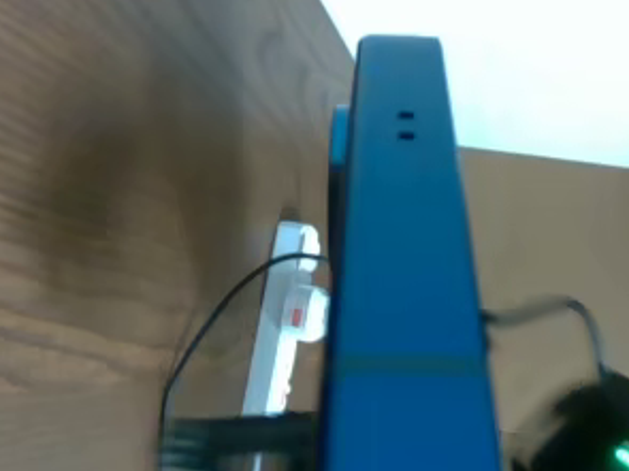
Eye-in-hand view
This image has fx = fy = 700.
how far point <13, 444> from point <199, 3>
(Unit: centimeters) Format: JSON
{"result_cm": 28.6}
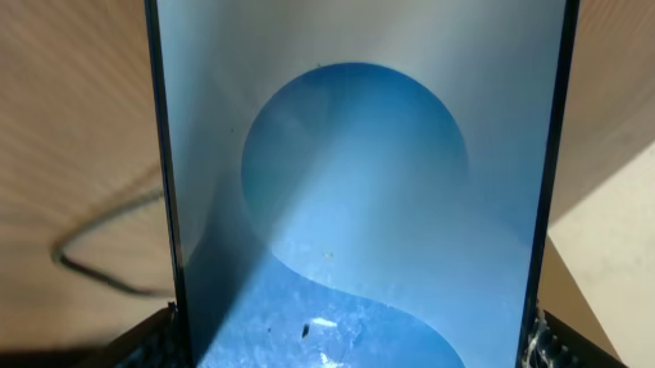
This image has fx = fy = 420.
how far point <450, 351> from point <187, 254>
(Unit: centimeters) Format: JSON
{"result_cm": 5.8}
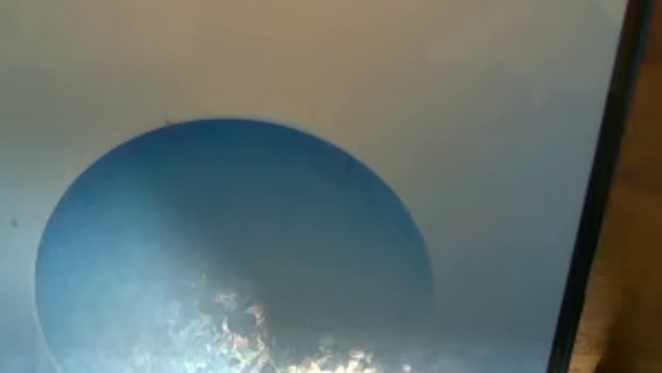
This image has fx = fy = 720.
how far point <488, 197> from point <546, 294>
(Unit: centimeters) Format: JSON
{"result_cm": 1.5}
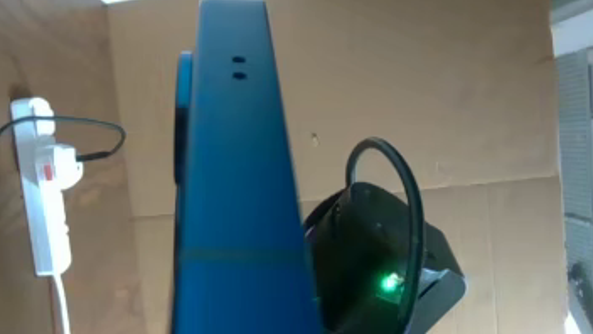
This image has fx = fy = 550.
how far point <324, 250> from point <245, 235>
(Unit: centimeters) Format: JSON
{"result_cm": 17.8}
